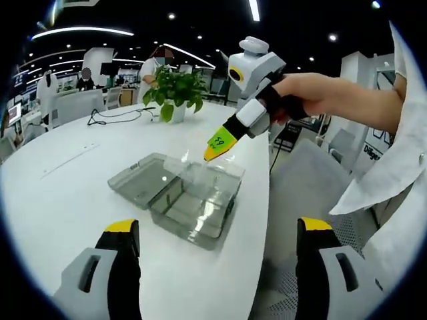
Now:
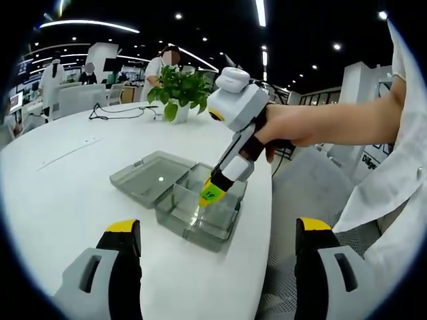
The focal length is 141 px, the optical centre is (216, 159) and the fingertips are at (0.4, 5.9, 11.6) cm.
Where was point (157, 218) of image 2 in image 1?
[152, 218]
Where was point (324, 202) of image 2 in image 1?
[322, 194]
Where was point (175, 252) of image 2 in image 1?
[171, 251]
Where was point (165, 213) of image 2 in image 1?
[159, 214]
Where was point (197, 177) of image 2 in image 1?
[191, 176]
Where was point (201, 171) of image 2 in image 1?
[195, 170]
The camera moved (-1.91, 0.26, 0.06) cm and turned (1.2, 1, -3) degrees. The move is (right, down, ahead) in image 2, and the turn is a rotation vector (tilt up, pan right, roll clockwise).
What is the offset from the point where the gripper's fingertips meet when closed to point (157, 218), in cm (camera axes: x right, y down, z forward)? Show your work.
Same point in image 1: (152, 218)
Lens distortion: too large to triangulate
Depth by eye ≈ 19.5 cm
Right of the camera ≈ -9.4 cm
Down from the camera ≈ 9.4 cm
Offset = (right, down, depth) − fingertips = (-9.4, 9.4, 19.5) − (0.4, 5.9, 11.6) = (-9.8, 3.5, 7.9) cm
Would closing now pinch that exact spot? no
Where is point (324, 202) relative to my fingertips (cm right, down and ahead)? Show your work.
Same point in image 1: (322, 194)
Lens distortion: too large to triangulate
Depth by eye ≈ 20.1 cm
Right of the camera ≈ 20.7 cm
Down from the camera ≈ 8.2 cm
Offset = (right, down, depth) − fingertips = (20.7, 8.2, 20.1) − (0.4, 5.9, 11.6) = (20.3, 2.3, 8.5) cm
Would closing now pinch that exact spot? no
